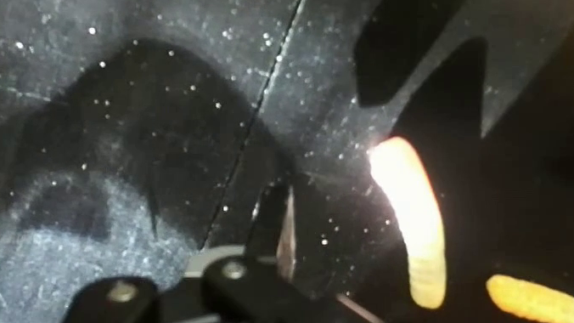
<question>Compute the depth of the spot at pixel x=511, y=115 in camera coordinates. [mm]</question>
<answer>Around 160 mm.</answer>
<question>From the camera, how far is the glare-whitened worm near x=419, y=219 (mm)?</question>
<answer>Around 174 mm.</answer>
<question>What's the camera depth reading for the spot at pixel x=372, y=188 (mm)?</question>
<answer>Around 170 mm.</answer>
